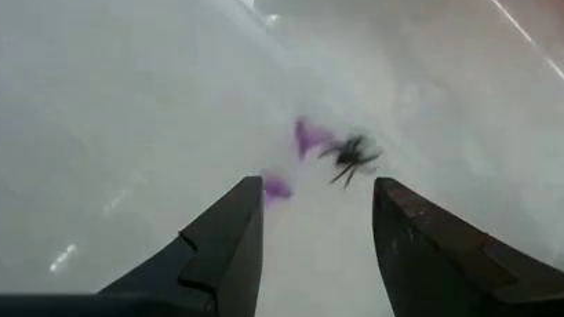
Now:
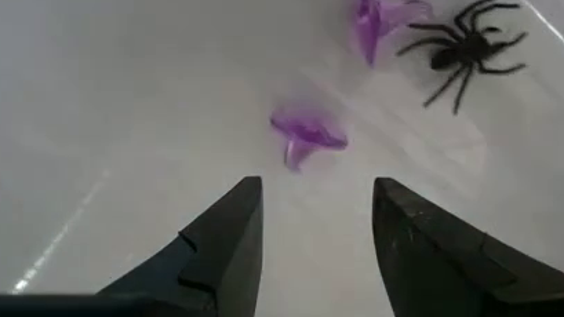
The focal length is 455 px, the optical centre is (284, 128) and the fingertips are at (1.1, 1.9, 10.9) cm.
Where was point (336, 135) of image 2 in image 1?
[287, 190]
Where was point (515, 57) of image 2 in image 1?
[376, 163]
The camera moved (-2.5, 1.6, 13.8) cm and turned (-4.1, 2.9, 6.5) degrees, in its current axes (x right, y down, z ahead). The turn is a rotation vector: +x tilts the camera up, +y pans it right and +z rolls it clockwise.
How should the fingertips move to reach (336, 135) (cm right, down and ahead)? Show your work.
Match in image 1: (287, 190)
Lens distortion: small
Corrected for the turn = (287, 190) rotated by (4.1, -2.9, -6.5) degrees = (269, 158)
Parallax in x = 269 - 336 = -67 px
Pixels from centre = 269 - 284 = -15 px
Depth = (focal length * move right - pixels from centre * move ahead) / parallax = (455 * (-2.5) - (-15) * 13.8) / (-67) = (-1137.5 - (-207)) / (-67) = -930.5 / (-67) = 13.9 cm
Right of the camera = (x - centre x) * depth / focal length = (336 - 284) * 13.9 / 455 = 1.6 cm
Down from the camera = (y - centre y) * depth / focal length = (135 - 128) * 13.9 / 455 = 0.2 cm
From the fingertips = (right, down, depth) - fingertips = (1.6, 0.2, 13.9) - (1.1, 1.9, 10.9) = (0.5, -1.7, 3.0) cm
If I closed now, would that point be between the fingertips? no
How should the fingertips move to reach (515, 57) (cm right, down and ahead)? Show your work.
Match in image 1: (376, 163)
Lens distortion: small
Corrected for the turn = (376, 163) rotated by (4.1, -2.9, -6.5) degrees = (354, 121)
Parallax in x = 354 - 515 = -161 px
Pixels from centre = 354 - 284 = 70 px
Depth = (focal length * move right - pixels from centre * move ahead) / parallax = (455 * (-2.5) - 70 * 13.8) / (-161) = (-1137.5 - 966) / (-161) = -2103.5 / (-161) = 13.1 cm
Right of the camera = (x - centre x) * depth / focal length = (515 - 284) * 13.1 / 455 = 6.7 cm
Down from the camera = (y - centre y) * depth / focal length = (57 - 128) * 13.1 / 455 = -2.0 cm
From the fingertips = (right, down, depth) - fingertips = (6.7, -2.0, 13.1) - (1.1, 1.9, 10.9) = (5.6, -3.9, 2.2) cm
If I closed now, would that point be between the fingertips? no
